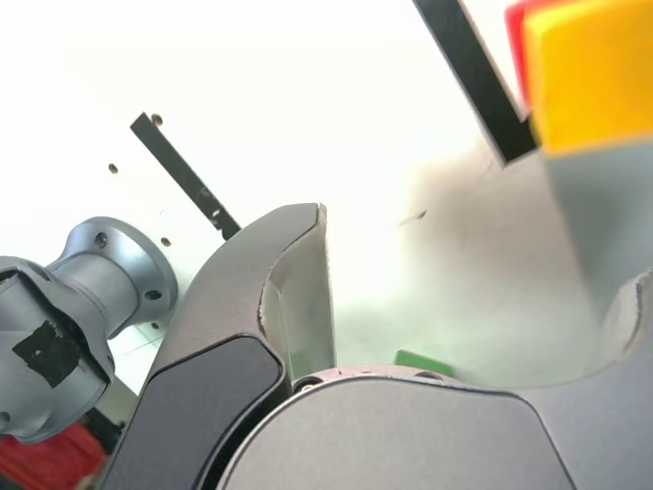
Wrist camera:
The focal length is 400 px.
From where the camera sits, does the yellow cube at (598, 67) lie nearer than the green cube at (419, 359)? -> Yes.
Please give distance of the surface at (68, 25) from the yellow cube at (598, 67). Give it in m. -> About 0.288 m, straight-line.
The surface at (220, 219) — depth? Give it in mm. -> Approximately 291 mm.
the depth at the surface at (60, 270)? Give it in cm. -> It's 30.9 cm away.
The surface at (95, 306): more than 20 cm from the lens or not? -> Yes.
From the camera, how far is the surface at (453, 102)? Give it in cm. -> The depth is 20.2 cm.
